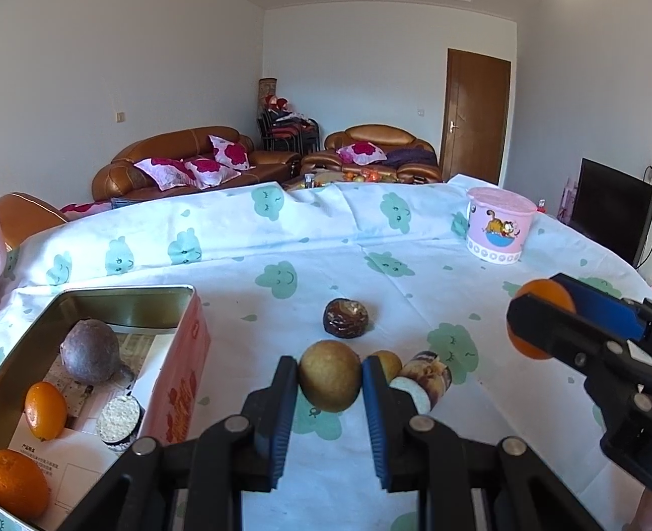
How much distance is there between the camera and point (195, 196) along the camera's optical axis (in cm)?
38.4

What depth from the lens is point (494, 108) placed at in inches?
130.51

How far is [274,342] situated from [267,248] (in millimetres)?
163

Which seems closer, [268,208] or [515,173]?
[268,208]

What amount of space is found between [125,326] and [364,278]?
0.801 ft

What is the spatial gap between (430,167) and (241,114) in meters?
2.500

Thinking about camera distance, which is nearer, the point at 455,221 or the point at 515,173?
the point at 455,221

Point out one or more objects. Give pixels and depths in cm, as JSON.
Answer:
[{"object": "table", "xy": [513, 426], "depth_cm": 15.5}, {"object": "yellow-brown fruit", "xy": [331, 380], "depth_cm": 10.7}, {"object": "pink tin", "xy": [176, 361], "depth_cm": 15.9}]

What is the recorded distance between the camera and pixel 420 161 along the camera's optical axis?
3.215m

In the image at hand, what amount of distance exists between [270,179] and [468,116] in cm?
278.2

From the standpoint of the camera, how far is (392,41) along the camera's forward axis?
10.748 ft

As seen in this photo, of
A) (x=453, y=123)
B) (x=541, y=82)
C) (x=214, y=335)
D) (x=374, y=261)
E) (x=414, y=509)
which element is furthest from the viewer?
(x=453, y=123)

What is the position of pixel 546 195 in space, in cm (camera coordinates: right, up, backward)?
(226.6, 76.5, -254.0)

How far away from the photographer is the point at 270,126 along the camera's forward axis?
144.35 inches

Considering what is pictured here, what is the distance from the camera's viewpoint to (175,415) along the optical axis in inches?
5.62

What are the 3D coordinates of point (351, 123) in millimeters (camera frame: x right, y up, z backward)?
(337, 1950, -3897)

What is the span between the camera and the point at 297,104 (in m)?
3.967

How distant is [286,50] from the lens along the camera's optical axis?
3.656 m
